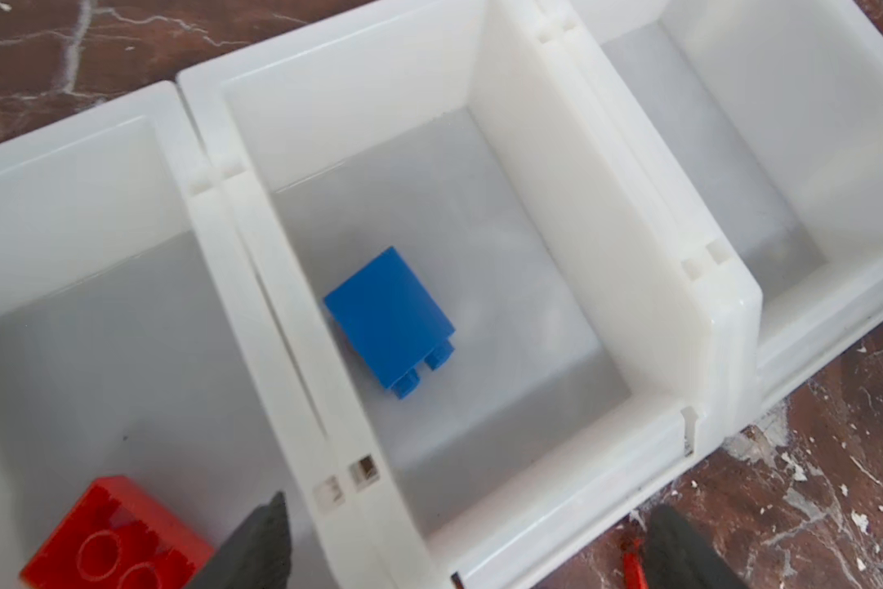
To bring the red lego at [118, 560] into line with the stationary gripper, toward which side of the picture should it be moved? Right
Going by the photo, to move the blue lego at [395, 325] to where the red lego at [118, 560] is, would you go right or left? Left
To land on the red lego at [118, 560], should the blue lego at [395, 325] move up or down on screen? Down
Is a 28 millimetres forward movement of the gripper going to overshoot the red lego at [118, 560] with the fingertips? No
